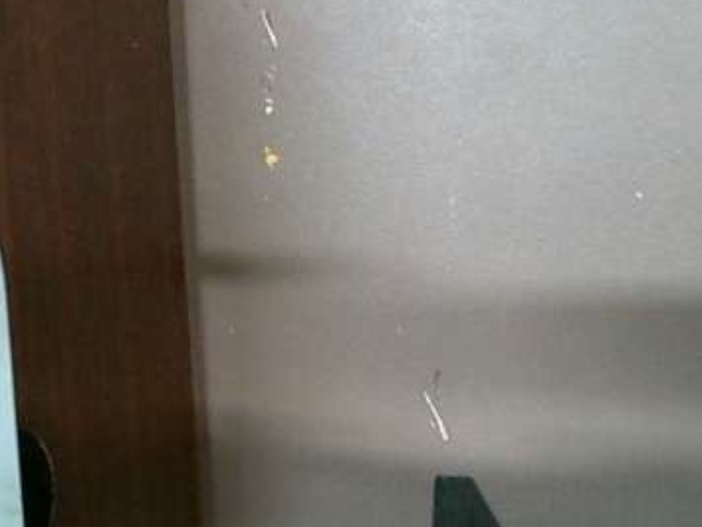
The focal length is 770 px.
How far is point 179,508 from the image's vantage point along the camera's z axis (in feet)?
0.87

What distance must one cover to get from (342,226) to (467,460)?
8.7 cm

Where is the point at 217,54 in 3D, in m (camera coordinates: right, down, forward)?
(-0.047, -0.074, 0.263)

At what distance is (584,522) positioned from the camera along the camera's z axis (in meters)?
0.26

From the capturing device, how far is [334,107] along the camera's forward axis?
0.842 feet

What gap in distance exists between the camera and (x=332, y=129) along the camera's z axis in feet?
0.84

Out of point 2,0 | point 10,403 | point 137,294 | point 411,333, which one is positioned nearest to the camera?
point 10,403

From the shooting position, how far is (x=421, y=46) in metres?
0.25

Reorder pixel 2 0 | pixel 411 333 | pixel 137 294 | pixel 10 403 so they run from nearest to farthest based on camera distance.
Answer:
pixel 10 403 → pixel 2 0 → pixel 137 294 → pixel 411 333

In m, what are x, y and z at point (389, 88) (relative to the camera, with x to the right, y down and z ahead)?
(0.012, -0.058, 0.251)

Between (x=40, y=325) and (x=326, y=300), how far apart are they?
0.347 feet

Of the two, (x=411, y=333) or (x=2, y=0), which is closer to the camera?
(x=2, y=0)

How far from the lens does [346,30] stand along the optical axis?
251 millimetres

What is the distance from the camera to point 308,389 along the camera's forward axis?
274mm

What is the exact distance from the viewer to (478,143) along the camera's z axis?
0.812 ft

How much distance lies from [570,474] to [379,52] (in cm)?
14.8

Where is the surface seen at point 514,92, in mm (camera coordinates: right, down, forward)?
(50, -54, 242)

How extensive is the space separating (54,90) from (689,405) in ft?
0.67

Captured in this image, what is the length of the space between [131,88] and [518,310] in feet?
0.46

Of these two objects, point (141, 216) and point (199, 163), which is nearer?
point (141, 216)

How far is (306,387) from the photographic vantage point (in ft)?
0.90

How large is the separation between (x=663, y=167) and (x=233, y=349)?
153 mm

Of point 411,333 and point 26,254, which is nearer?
point 26,254
